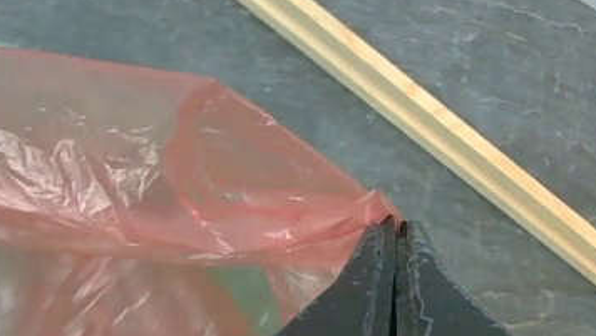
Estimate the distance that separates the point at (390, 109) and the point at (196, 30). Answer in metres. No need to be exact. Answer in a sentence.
Measured in 3D, the distance from the point at (390, 109) to the point at (196, 30) is 0.14 metres.
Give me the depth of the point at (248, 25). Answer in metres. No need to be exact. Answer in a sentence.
The point at (248, 25) appears at a camera distance of 0.49 metres.
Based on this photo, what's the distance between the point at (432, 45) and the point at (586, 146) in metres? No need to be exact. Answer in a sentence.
Between the point at (432, 45) and the point at (586, 146), the distance is 0.14 metres.
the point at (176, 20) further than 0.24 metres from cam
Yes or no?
yes
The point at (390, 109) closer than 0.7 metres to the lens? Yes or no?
yes
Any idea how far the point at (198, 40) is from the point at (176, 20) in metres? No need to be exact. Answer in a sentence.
The straight-line distance between the point at (198, 40) and the point at (176, 20) is 0.02 metres.
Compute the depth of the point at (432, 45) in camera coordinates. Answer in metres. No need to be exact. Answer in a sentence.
From the viewpoint of this photo, the point at (432, 45) is 0.52 metres away.
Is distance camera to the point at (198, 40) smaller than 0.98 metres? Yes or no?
yes
